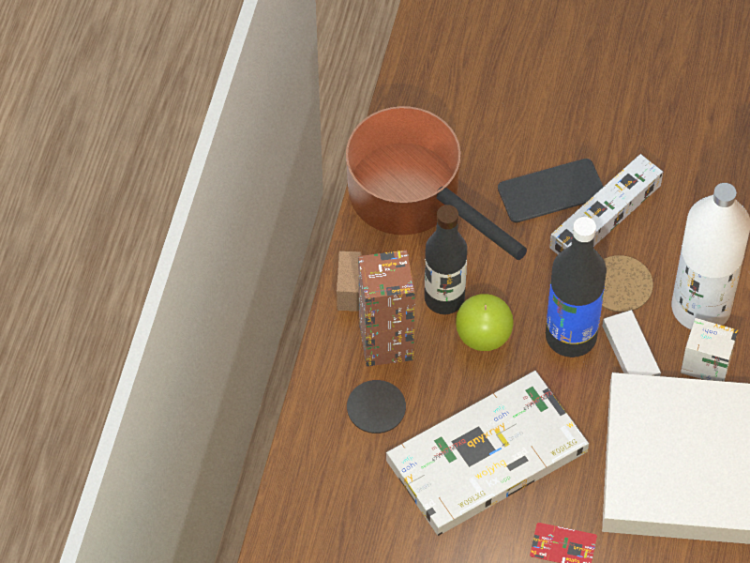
### Can you tell whether the box at pixel (386, 308) is broader than 0.13 m?
No

